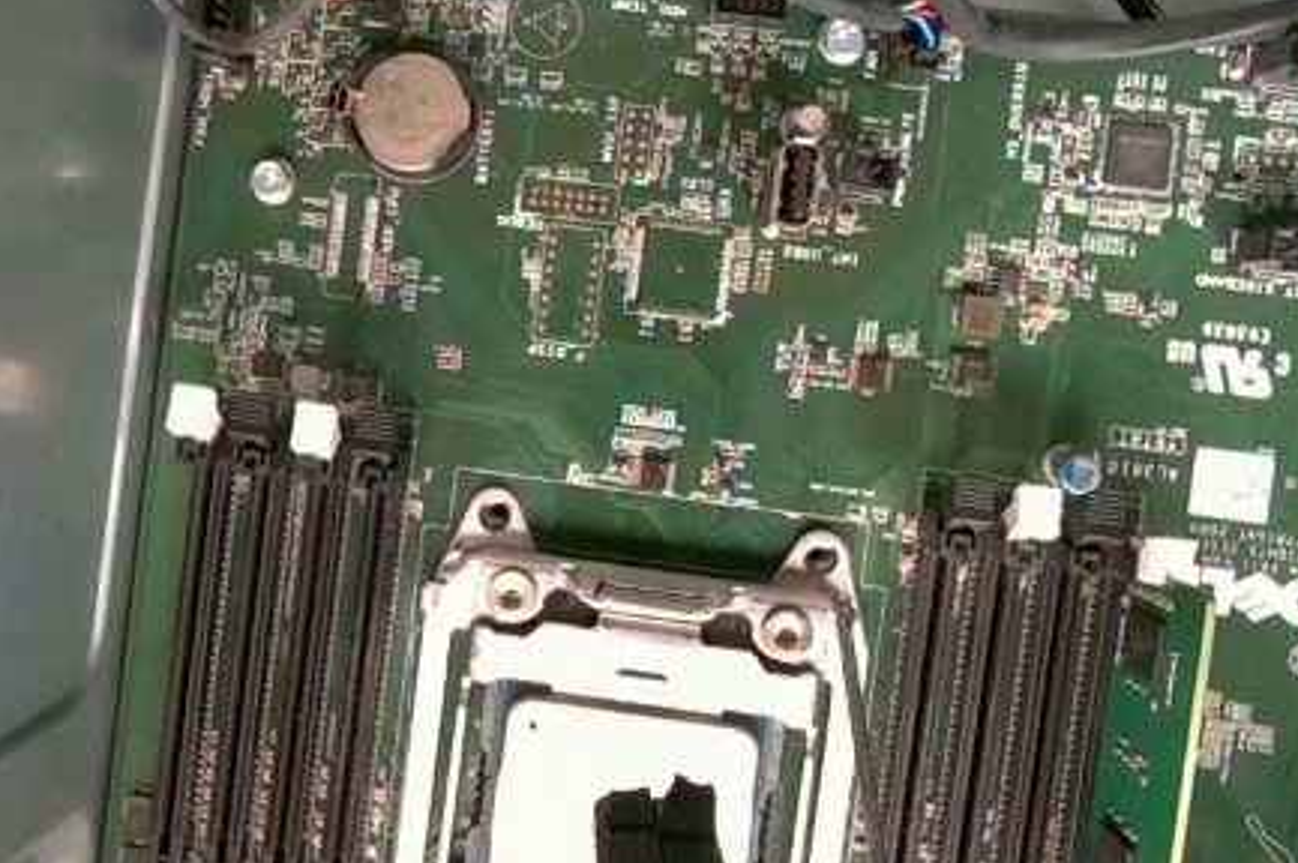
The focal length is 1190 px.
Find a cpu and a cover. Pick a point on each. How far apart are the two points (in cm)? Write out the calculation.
Cpu: at (598, 753), depth ≈ 19.7 cm
Cover: at (628, 618), depth ≈ 19.9 cm
Difference in the image plane ≈ 2.3 cm
Depth difference = 19.9 - 19.7 = 0.2 cm
Straight-line distance = √(difference in the image plane² + depth difference²) = √(2.3² + 0.2²) = 2.3 cm
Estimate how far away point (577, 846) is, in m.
0.20
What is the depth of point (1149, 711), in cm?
17.9
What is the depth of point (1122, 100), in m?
0.20
